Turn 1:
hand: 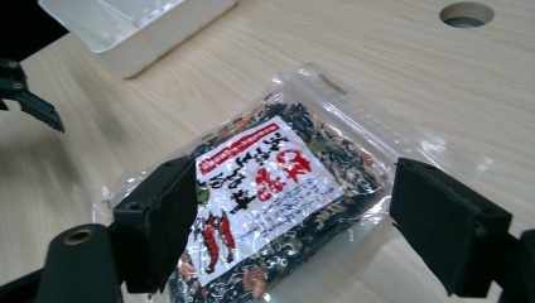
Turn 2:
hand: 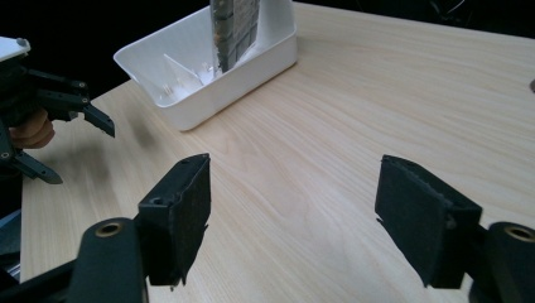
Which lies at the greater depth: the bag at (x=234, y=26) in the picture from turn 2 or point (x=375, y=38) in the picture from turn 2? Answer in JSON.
{"value": "point (x=375, y=38) in the picture from turn 2"}
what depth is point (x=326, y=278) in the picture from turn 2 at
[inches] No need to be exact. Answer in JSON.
{"value_in": 8}
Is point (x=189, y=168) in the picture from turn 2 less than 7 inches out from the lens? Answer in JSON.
{"value": true}
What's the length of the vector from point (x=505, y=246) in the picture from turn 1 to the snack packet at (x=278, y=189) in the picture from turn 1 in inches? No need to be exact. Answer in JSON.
{"value_in": 6}
